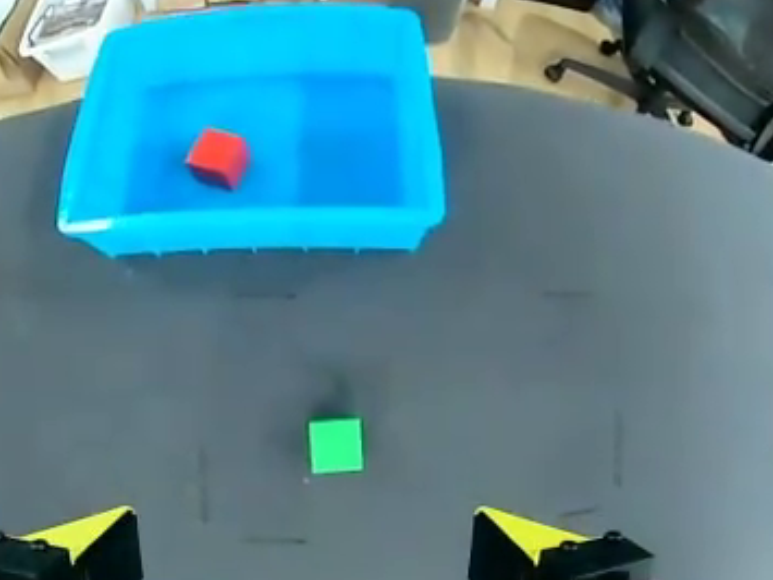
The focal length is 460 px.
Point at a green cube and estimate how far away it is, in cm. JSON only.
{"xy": [334, 439], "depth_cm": 25.8}
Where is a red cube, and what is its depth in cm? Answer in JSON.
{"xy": [216, 160], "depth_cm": 27.3}
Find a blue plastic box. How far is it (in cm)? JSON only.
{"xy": [323, 86], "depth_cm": 30.8}
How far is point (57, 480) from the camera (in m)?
0.283
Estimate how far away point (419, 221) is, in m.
0.229
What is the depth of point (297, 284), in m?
0.296
